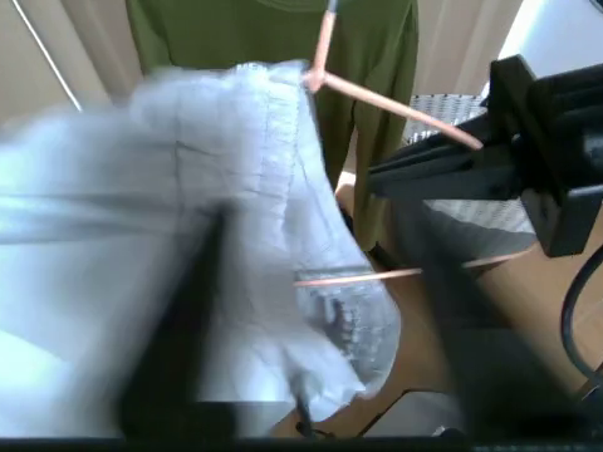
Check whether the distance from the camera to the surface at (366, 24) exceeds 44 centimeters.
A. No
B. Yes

B.

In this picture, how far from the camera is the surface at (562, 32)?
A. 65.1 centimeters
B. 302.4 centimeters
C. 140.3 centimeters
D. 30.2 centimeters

C.

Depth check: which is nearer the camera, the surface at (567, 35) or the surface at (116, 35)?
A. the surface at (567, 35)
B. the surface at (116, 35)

B.

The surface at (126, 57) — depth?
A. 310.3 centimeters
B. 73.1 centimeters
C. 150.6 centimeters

B.

